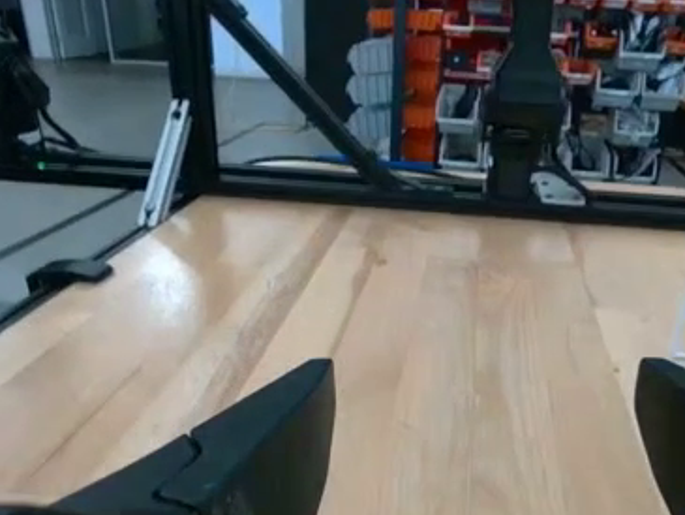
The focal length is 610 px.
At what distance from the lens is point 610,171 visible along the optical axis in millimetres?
2174

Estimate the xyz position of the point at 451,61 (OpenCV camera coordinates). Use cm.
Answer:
(42.4, -75.2, 233.0)

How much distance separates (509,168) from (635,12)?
5.597ft

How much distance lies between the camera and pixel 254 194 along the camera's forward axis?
73.2 centimetres

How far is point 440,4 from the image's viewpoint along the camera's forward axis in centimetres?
234.1

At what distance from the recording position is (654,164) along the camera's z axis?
6.940 feet

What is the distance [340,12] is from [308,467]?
404.2cm

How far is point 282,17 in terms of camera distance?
14.575 feet

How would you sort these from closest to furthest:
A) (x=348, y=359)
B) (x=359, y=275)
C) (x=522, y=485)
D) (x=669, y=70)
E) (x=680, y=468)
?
(x=680, y=468)
(x=522, y=485)
(x=348, y=359)
(x=359, y=275)
(x=669, y=70)

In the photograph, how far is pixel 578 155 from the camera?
222.5cm

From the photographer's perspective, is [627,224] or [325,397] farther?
[627,224]

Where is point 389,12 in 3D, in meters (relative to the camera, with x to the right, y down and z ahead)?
(0.198, -0.992, 2.498)

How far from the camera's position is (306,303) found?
1.590ft

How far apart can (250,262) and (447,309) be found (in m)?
0.188

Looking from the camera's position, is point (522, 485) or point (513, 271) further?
point (513, 271)

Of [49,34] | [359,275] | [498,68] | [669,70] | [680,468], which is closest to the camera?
[680,468]

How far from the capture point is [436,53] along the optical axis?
2.368 meters

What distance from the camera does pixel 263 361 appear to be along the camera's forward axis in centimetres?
40.8

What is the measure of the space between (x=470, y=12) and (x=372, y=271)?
1.904m

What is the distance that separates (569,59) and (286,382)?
7.523ft

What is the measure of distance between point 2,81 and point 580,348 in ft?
2.244

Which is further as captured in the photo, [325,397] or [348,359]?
[348,359]

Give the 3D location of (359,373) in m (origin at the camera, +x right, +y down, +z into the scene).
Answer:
(0.012, 0.075, 0.394)
